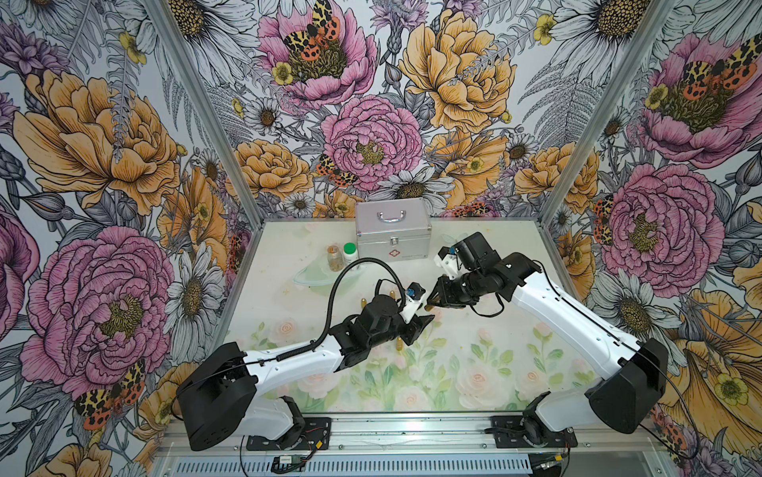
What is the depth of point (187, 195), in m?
0.85
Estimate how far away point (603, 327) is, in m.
0.46
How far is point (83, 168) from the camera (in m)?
0.56
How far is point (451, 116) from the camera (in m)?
0.95
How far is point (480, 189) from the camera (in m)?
1.17
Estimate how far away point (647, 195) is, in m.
0.78
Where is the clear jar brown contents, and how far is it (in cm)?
(334, 258), 103.8 cm
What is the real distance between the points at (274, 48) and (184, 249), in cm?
59.5
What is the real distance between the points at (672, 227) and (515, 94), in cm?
54.1
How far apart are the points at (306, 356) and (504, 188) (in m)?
0.96
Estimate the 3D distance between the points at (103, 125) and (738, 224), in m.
1.25
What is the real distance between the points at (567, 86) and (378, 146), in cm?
59.3
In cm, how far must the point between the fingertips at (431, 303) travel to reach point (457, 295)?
11.2
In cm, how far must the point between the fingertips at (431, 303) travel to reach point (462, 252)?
19.8
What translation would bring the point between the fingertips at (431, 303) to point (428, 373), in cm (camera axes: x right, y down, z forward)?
0.4, 21.4, 8.4
